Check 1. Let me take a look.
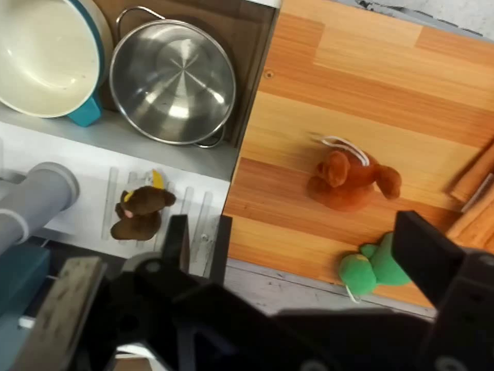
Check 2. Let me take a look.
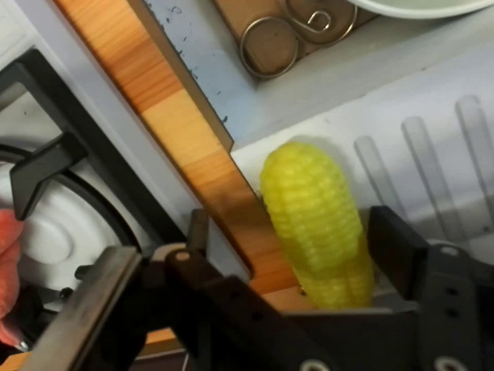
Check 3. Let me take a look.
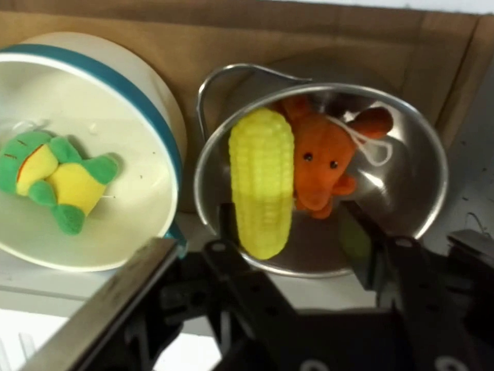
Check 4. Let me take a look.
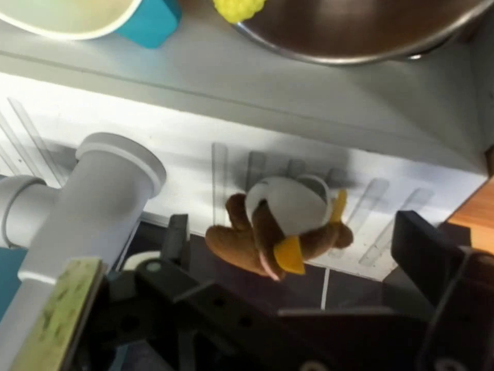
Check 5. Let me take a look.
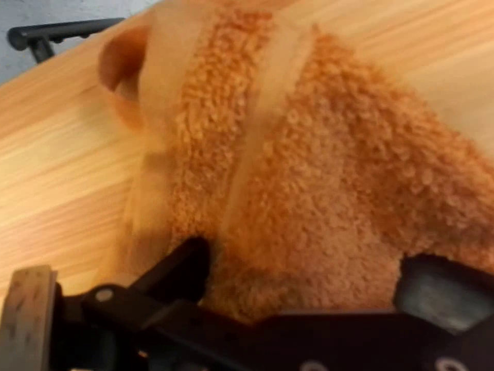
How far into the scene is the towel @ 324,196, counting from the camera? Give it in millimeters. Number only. 115
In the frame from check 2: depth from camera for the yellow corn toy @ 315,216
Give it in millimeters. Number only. 148
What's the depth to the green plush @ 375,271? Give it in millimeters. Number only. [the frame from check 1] 352
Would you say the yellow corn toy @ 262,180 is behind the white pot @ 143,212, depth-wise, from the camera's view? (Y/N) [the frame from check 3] N
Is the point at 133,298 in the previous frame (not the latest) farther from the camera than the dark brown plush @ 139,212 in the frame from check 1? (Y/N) N
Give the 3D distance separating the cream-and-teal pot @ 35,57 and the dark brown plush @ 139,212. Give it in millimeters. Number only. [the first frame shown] 217
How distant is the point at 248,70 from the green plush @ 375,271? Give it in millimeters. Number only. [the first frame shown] 231
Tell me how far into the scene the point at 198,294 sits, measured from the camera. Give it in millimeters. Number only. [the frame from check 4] 93
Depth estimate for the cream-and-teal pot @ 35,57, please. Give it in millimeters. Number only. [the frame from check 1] 387
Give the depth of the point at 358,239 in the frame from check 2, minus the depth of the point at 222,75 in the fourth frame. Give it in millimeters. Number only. -25
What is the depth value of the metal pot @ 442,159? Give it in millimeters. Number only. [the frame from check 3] 165
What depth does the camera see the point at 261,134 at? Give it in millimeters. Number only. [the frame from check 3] 176
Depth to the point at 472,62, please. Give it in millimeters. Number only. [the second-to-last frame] 179
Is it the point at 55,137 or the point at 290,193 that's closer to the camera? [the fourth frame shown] point at 290,193
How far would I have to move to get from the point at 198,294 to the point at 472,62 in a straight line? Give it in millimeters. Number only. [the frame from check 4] 167
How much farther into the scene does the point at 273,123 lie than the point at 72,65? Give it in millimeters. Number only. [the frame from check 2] 31
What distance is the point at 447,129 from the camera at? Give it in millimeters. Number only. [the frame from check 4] 164
